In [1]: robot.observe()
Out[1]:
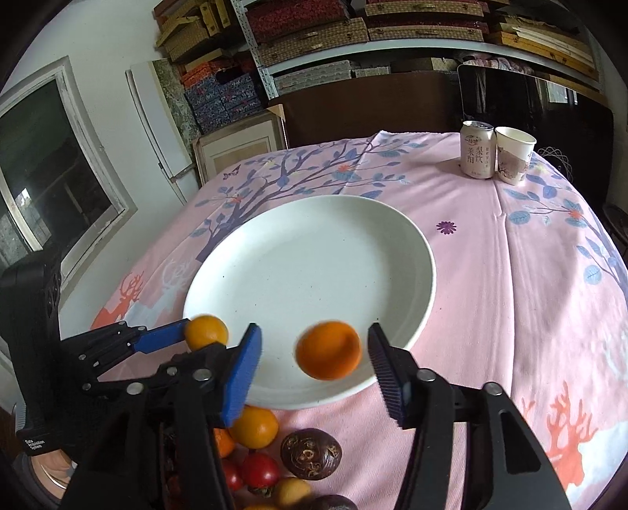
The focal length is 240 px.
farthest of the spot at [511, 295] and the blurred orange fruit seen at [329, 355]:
The spot at [511, 295].
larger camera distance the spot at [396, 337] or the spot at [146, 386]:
The spot at [396, 337].
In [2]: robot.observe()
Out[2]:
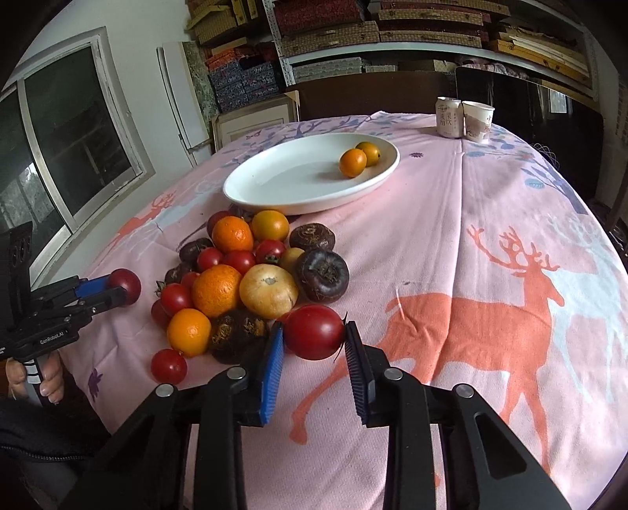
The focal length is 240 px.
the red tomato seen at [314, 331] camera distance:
0.110 m.
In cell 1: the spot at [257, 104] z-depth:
1.119 m.
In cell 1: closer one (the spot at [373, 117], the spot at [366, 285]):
The spot at [366, 285].
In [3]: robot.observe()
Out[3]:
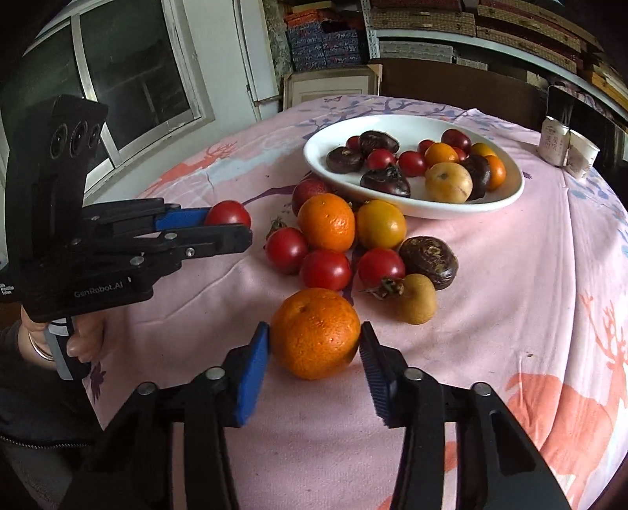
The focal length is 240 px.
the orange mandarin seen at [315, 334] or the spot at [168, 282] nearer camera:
The orange mandarin seen at [315, 334].
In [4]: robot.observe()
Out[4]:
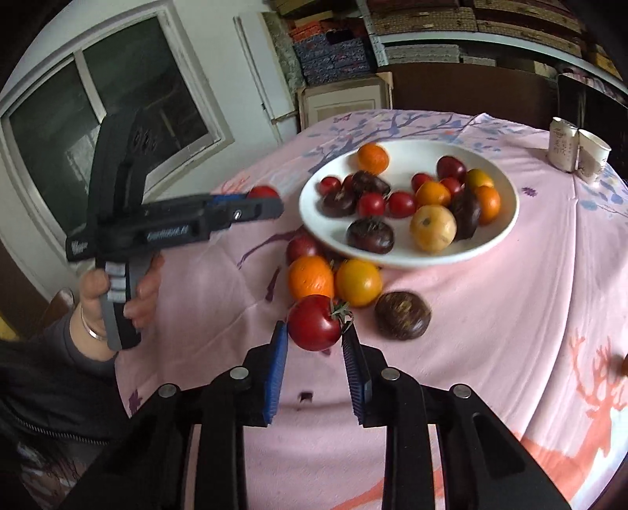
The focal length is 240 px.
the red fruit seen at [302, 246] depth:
0.223 m.
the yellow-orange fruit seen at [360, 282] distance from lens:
0.181 m.
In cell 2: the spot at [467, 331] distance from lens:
0.135 m.
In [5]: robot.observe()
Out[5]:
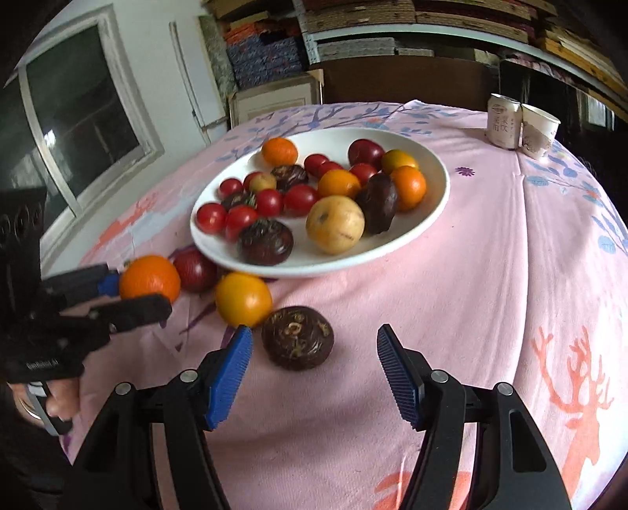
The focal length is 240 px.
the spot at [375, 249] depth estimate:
0.137 m.
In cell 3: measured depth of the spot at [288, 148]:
0.349 m.
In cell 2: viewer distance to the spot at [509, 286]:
0.149 m.
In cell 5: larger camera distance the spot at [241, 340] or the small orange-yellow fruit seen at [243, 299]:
The small orange-yellow fruit seen at [243, 299].
